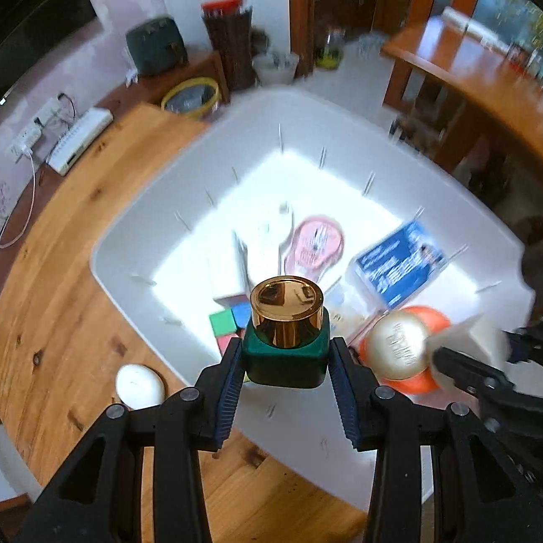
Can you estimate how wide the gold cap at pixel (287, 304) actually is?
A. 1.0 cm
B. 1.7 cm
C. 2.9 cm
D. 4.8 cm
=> C
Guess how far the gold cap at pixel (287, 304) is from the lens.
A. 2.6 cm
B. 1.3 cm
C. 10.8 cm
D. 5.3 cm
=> C
